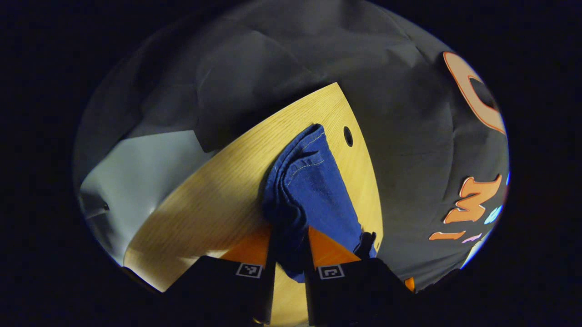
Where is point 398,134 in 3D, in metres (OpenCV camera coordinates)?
(0.371, -0.128, 0.394)

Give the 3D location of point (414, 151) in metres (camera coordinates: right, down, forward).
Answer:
(0.444, -0.063, 0.379)

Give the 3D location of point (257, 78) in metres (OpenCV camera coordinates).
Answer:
(-0.112, -0.335, 0.397)

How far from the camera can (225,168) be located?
119 millimetres

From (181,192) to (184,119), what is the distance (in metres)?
0.665

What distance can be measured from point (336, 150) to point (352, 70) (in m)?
0.307

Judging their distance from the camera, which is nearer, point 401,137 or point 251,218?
point 251,218

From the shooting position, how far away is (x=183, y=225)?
0.086 meters

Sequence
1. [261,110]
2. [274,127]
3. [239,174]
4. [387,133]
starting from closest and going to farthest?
[239,174], [274,127], [387,133], [261,110]

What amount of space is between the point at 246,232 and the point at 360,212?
39.5 centimetres

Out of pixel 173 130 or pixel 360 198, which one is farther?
pixel 173 130

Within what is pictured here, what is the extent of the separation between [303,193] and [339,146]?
0.623 feet

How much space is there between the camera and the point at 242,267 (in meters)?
0.061

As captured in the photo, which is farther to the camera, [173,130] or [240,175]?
[173,130]

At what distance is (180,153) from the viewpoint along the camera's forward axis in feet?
2.067

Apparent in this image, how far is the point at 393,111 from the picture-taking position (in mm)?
351

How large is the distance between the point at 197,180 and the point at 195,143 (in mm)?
773

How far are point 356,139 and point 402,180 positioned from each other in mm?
335

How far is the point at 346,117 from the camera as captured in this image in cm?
38.7

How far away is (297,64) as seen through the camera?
351mm

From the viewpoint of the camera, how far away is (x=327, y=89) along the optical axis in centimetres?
32.3

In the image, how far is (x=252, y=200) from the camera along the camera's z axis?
13.4cm

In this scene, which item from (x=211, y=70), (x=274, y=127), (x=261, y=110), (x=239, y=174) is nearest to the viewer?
(x=239, y=174)
